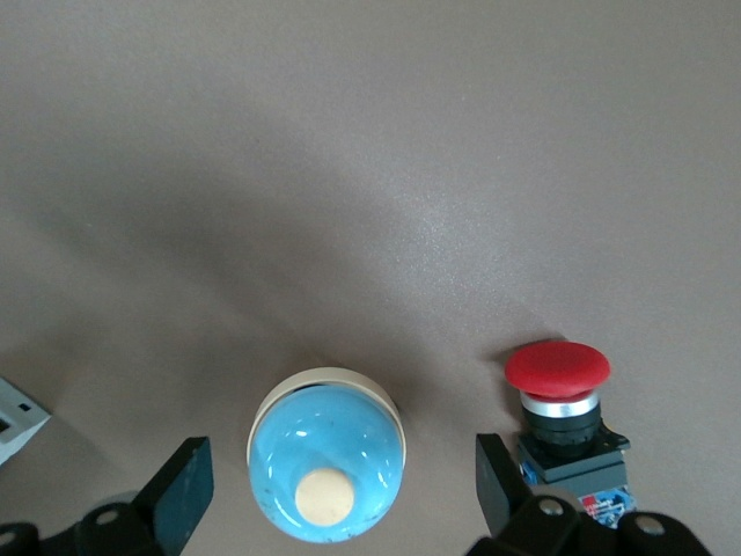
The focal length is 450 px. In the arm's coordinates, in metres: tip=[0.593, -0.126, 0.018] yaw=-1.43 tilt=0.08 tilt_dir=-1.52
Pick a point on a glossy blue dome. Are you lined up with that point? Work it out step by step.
Glossy blue dome: pixel (322, 428)
Spot straight below the gripper: (343, 443)
Gap right in the image: about -0.008 m
Gap up in the image: about 0.008 m
Image right, in the arm's axes = (cos(yaw), sin(yaw)) = (cos(-1.43), sin(-1.43)) = (0.140, -0.990)
Image up, in the arm's axes = (-sin(yaw), cos(yaw)) = (0.990, 0.140)
Move = gap right * image right + gap up * image up = -0.008 * (0.140, -0.990) + 0.008 * (0.990, 0.140) = (0.007, 0.009) m
Goal = tip + move = (0.593, -0.126) + (0.007, 0.009) = (0.600, -0.117) m
Length of the move = sqrt(0.007^2 + 0.009^2) = 0.011 m
Lined up (within 0.02 m)? 0.011 < 0.02, so yes
